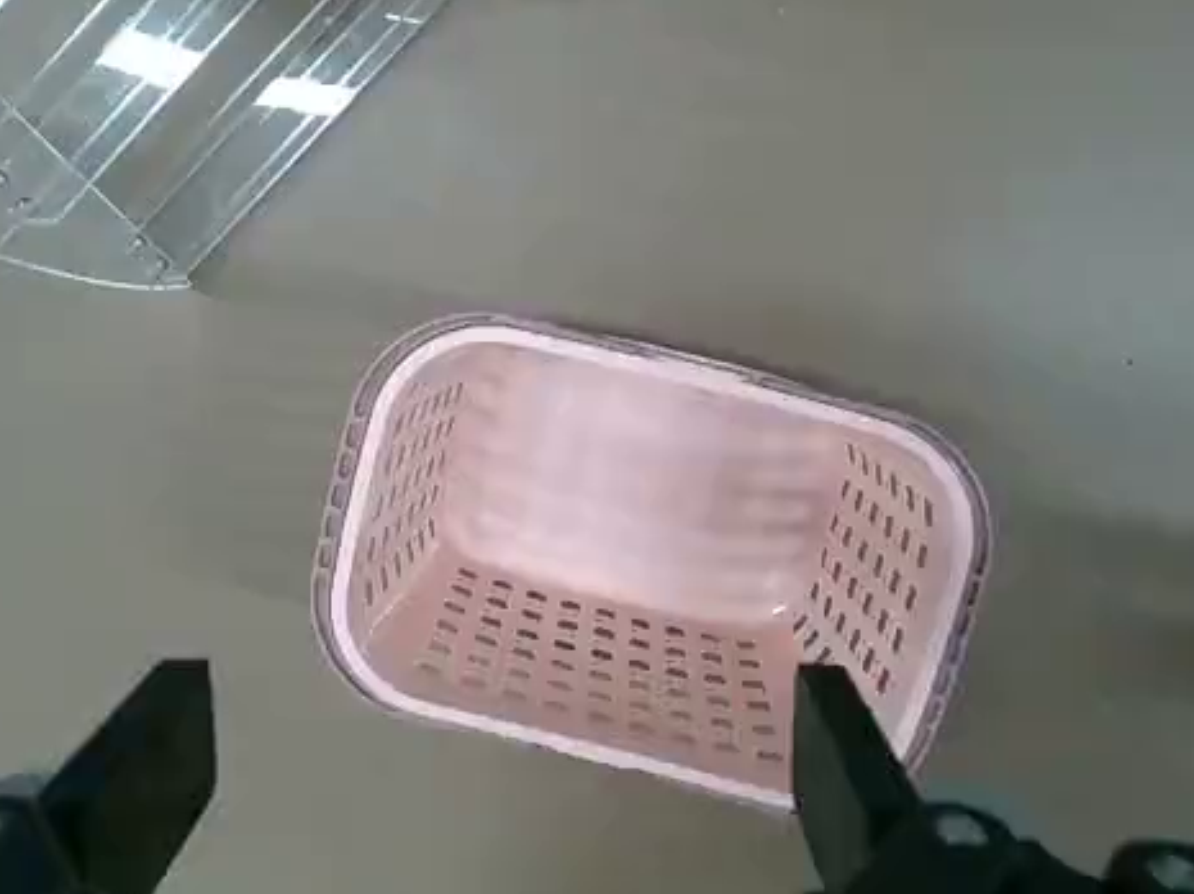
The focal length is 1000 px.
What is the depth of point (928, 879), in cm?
8.9
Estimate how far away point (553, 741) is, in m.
0.478
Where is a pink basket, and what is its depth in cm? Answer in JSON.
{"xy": [594, 540], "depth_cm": 63.0}
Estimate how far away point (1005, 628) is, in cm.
63.3
